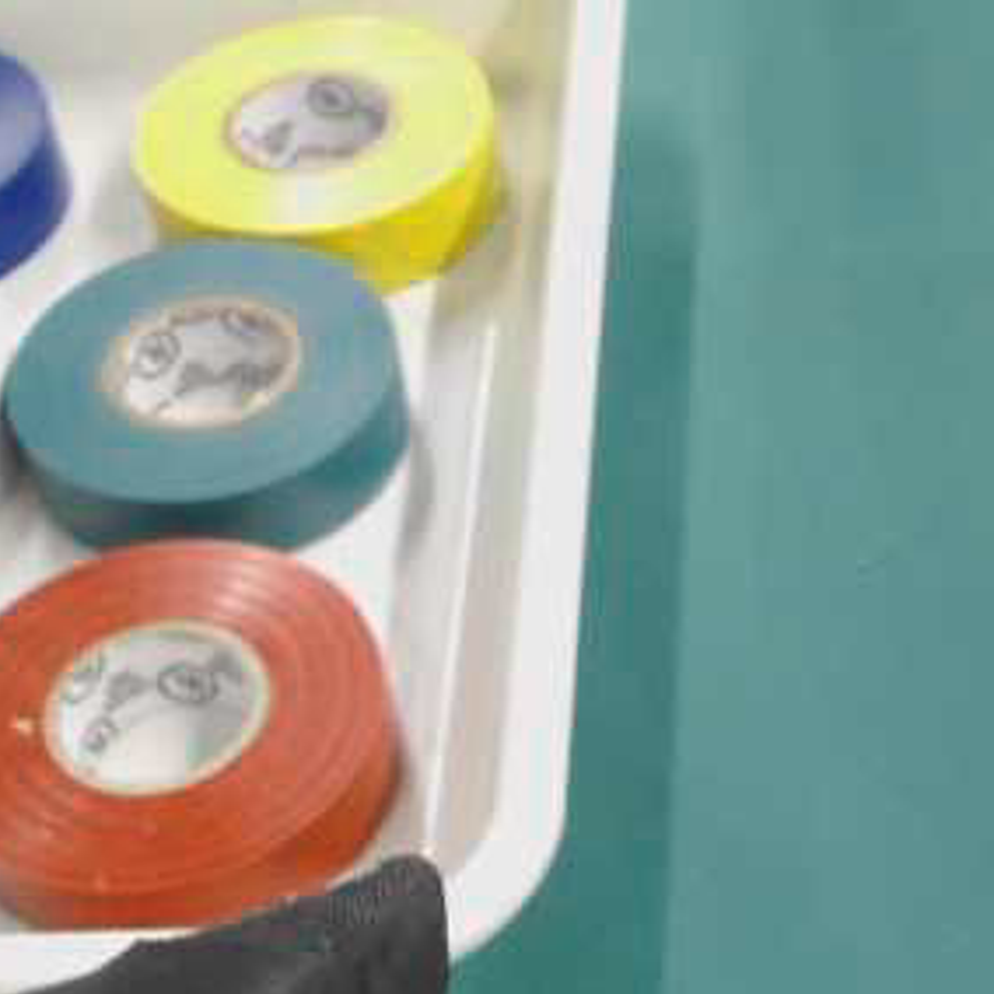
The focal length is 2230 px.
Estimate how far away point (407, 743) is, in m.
0.386
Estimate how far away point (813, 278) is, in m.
0.461
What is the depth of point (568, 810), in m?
0.378
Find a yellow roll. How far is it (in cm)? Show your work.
Location: (330, 138)
Opposite edges: (152, 95), (495, 181)
Size in pixels = √((495 − 152)² + (181 − 95)²) = 354 px
True size ≈ 7.6 cm
Distance = focal length × true size ÷ size in pixels = 2230 × 7.6 ÷ 354 = 47.9 cm
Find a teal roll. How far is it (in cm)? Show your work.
Location: (215, 386)
Opposite edges: (5, 395), (404, 395)
Size in pixels = 404 − 5 = 399 px
True size ≈ 7.5 cm
Distance = focal length × true size ÷ size in pixels = 2230 × 7.5 ÷ 399 = 41.9 cm
